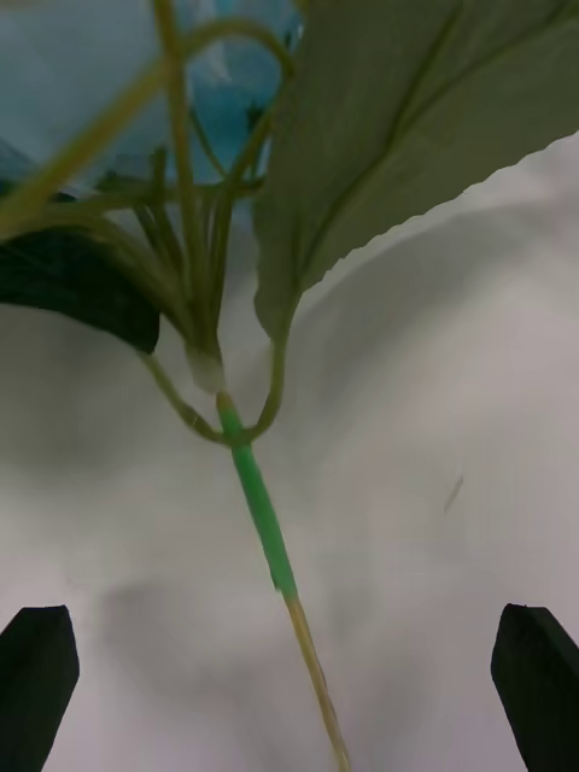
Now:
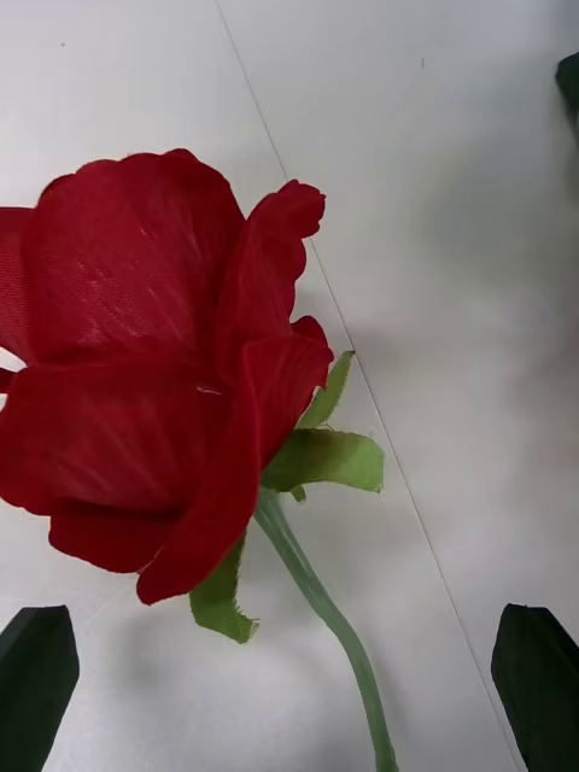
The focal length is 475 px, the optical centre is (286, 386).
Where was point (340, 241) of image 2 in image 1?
out of view
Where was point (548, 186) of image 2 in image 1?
out of view
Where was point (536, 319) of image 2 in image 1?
out of view
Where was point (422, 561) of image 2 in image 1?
out of view
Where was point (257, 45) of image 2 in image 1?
out of view
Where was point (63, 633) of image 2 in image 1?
on the gripper
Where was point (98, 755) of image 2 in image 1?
out of view
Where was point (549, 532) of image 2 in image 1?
out of view
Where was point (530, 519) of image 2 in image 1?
out of view
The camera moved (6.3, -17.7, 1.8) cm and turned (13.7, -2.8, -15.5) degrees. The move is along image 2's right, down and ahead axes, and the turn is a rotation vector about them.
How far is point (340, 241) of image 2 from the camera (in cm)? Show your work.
Match in image 1: out of view, so can't triangulate
Estimated depth ≈ 15.6 cm
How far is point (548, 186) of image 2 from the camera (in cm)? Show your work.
Match in image 1: out of view, so can't triangulate
Estimated depth ≈ 16.6 cm
